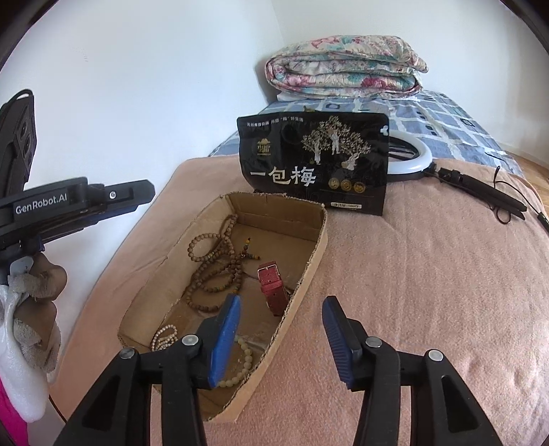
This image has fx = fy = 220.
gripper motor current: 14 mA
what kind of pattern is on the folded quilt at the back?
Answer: a colourful floral print
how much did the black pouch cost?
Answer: can't tell from the photo
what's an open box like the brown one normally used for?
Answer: holding or storing things
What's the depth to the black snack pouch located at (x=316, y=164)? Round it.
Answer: 12 inches
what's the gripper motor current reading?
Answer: 14 mA
